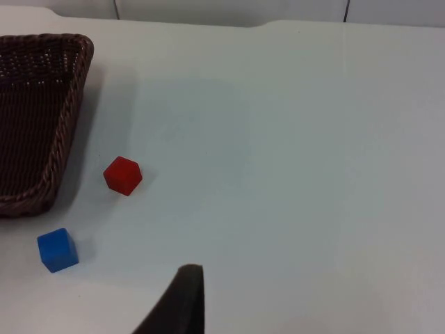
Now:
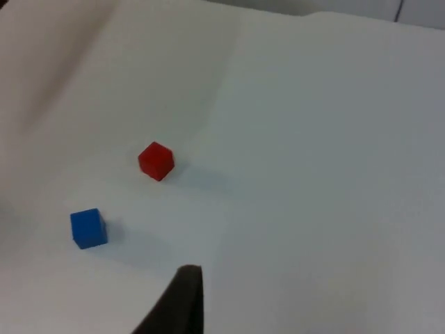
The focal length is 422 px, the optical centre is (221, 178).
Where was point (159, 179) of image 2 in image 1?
[127, 194]
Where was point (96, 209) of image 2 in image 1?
[63, 229]
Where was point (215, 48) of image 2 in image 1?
[172, 64]
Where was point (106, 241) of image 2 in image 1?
[78, 261]
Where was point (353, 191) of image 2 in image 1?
[322, 181]
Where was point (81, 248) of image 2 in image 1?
[51, 271]
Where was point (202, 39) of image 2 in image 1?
[159, 57]
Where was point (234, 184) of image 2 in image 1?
[204, 189]
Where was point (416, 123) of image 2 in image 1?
[374, 111]
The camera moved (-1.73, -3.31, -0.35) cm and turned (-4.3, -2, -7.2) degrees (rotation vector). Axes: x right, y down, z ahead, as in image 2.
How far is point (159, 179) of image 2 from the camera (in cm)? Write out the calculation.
Same point in image 1: (127, 194)
Lens distortion: small
With the camera's turn undone = (127, 194) rotated by (4.3, 2, 7.2) degrees = (143, 151)
Parallax in y = 151 - 179 = -28 px
Pixels from centre = 151 - 178 = -27 px
Depth = (focal length · move down - pixels from centre · move ahead) / parallax = (422 · (-3.31) - (-27) · (-0.35)) / (-28) = (-1396.82 - 9.45) / (-28) = -1406.27 / (-28) = 50.2 cm
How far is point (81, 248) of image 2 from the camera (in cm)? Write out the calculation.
Same point in image 1: (51, 271)
Lens distortion: small
With the camera's turn undone = (51, 271) rotated by (4.3, 2, 7.2) degrees = (62, 217)
Parallax in y = 217 - 248 = -31 px
Pixels from centre = 217 - 178 = 39 px
Depth = (focal length · move down - pixels from centre · move ahead) / parallax = (422 · (-3.31) - 39 · (-0.35)) / (-31) = (-1396.82 - (-13.65)) / (-31) = -1383.17 / (-31) = 44.6 cm
